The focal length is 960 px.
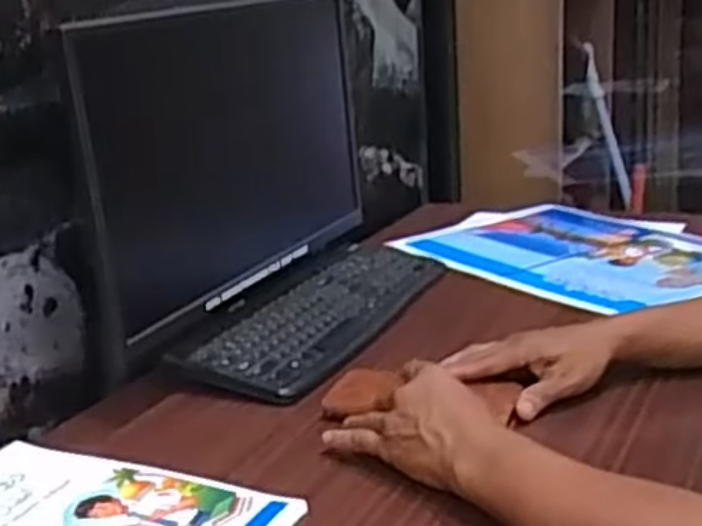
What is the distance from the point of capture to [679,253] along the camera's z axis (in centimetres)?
129.6

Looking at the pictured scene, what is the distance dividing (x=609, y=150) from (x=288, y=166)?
42.90 inches

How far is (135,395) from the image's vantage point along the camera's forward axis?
38.21 inches

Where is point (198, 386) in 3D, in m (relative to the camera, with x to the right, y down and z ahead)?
(-0.155, 0.125, 0.963)

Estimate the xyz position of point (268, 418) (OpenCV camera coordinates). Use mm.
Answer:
(-79, 147, 902)

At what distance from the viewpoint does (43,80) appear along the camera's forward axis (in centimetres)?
90.8

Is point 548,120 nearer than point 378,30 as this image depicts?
No

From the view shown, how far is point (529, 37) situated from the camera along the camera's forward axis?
169.7 centimetres

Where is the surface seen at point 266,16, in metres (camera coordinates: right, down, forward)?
(-0.096, -0.277, 1.099)

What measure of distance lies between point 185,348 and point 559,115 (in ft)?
3.224

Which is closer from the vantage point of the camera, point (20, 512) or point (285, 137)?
point (20, 512)

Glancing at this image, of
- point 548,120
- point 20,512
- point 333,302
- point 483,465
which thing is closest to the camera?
point 483,465

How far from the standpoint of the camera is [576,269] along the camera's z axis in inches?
49.14

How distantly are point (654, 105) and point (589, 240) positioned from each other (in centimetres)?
131.0

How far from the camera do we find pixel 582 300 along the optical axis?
1122 mm

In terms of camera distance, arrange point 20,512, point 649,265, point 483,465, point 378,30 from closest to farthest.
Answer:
point 483,465 → point 20,512 → point 649,265 → point 378,30

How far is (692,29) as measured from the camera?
102.58 inches

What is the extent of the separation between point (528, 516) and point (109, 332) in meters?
0.414

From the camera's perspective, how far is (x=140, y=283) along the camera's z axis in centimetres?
101.5

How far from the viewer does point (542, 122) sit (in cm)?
174.9

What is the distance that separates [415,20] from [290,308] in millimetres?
747

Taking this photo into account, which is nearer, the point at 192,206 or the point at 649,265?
the point at 192,206

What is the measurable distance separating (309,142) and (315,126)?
2.1 centimetres
